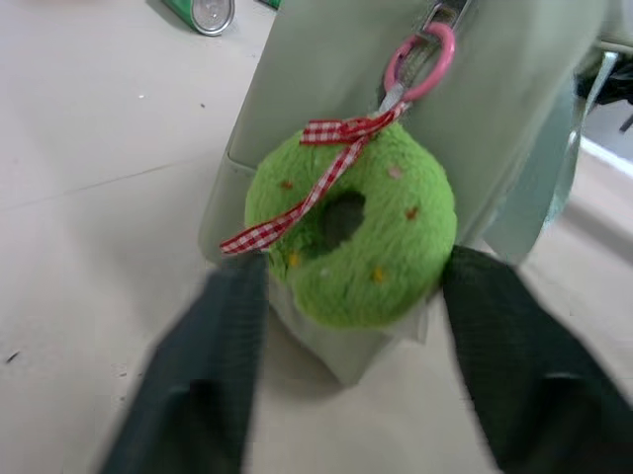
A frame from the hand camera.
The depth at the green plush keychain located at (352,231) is 0.11 metres.
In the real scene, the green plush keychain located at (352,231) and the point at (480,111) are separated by 0.05 metres, point to point.
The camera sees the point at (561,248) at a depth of 0.33 metres.
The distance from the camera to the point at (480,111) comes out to 0.11 metres.
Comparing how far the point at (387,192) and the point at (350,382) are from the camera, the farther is the point at (350,382).
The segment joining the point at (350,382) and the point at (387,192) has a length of 0.10 metres.
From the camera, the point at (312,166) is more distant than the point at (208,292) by 0.03 metres.
